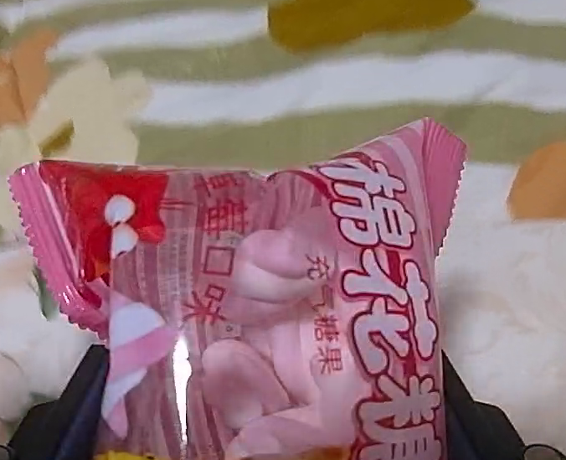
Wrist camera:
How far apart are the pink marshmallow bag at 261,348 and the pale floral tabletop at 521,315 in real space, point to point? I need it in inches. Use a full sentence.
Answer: The distance of the pink marshmallow bag at 261,348 from the pale floral tabletop at 521,315 is about 7 inches.
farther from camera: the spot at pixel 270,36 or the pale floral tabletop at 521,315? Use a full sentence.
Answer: Of the two, the spot at pixel 270,36 and the pale floral tabletop at 521,315, the farther is the spot at pixel 270,36.
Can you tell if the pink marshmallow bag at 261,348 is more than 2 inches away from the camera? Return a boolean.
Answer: true
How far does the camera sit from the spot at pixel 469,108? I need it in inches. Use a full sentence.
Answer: Along the camera's viewing axis, the spot at pixel 469,108 is 18 inches out.
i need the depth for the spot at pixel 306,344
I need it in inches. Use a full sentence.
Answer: The spot at pixel 306,344 appears at a camera distance of 3 inches.
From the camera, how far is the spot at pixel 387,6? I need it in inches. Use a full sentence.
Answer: From the viewpoint of this photo, the spot at pixel 387,6 is 22 inches away.
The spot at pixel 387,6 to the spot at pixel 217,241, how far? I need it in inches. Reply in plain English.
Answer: Straight-line distance, the spot at pixel 387,6 to the spot at pixel 217,241: 21 inches.
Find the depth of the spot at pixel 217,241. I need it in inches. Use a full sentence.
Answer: The z-distance from the camera to the spot at pixel 217,241 is 4 inches.
